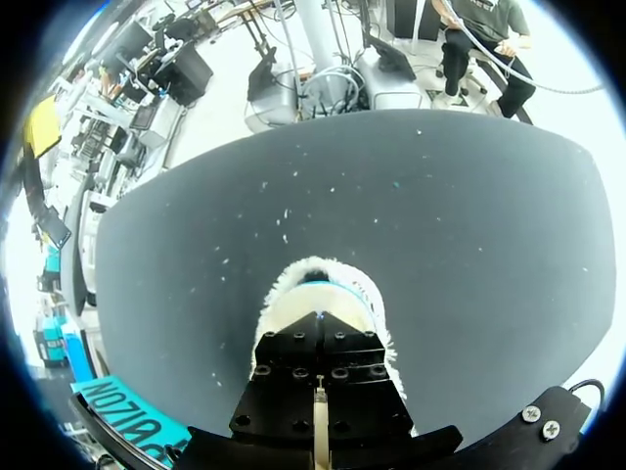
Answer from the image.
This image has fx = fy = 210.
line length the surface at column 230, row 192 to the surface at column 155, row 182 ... 171 millimeters
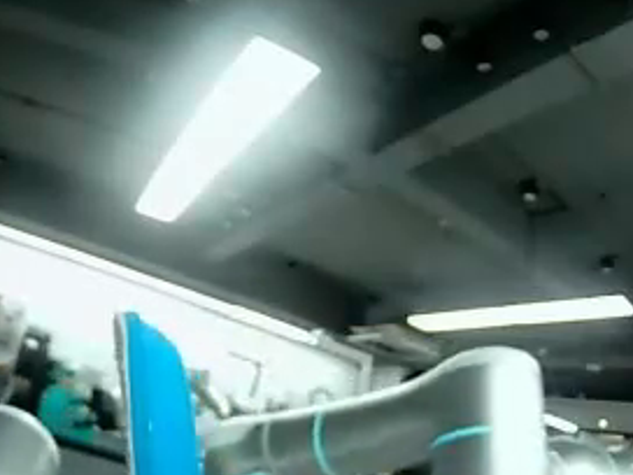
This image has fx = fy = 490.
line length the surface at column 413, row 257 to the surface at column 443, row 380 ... 3509 millimeters
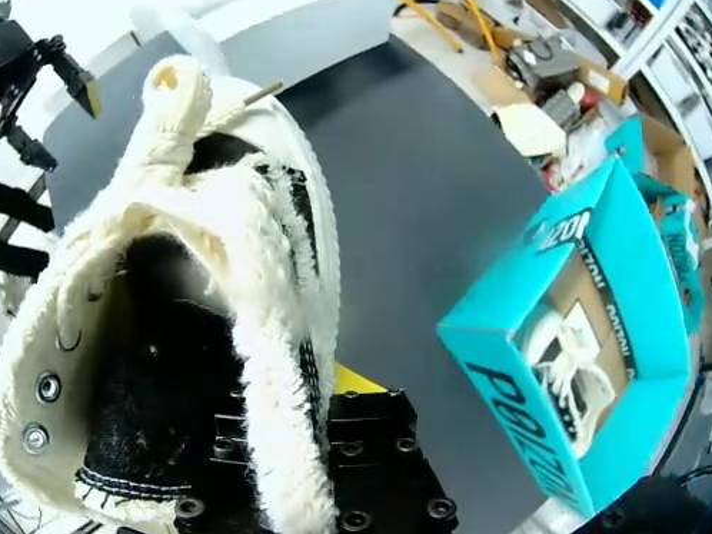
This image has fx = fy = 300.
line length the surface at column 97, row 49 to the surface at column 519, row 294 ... 1305 millimeters
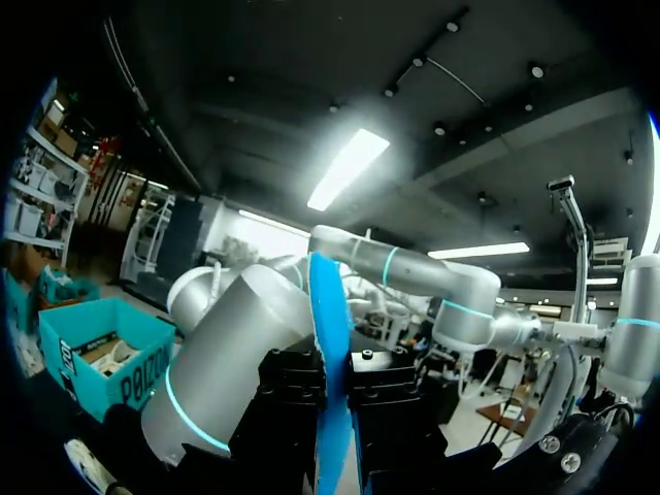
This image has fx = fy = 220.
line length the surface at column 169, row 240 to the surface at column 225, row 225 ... 3839 millimeters
